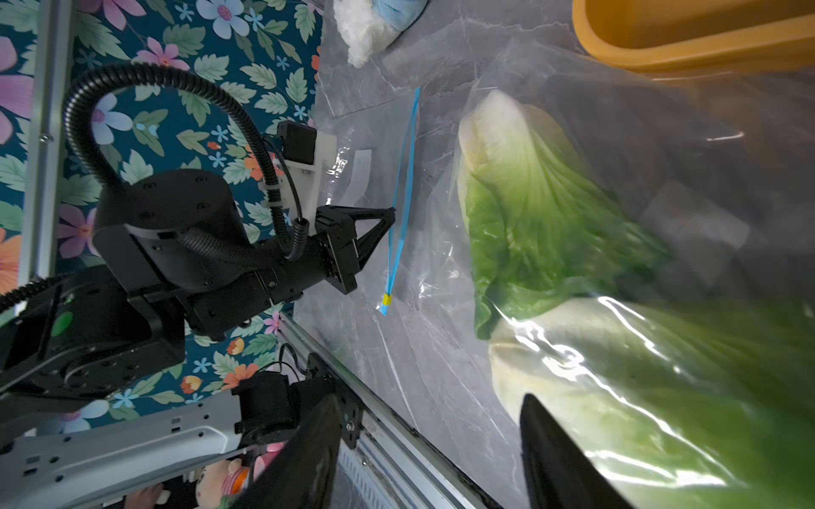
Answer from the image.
Where should a text box go to avoid covering the cabbage @ <556, 241>, left or right?
left
Someone named the side of the blue zip strip @ <411, 124> that the cabbage @ <556, 241> is on and got it wrong. Which side did they name, right or left?
left
Assuming the cabbage @ <556, 241> and the blue zip strip @ <411, 124> were identical in real size, which would cover fewer pixels, the blue zip strip @ <411, 124> or the cabbage @ <556, 241>?
the blue zip strip
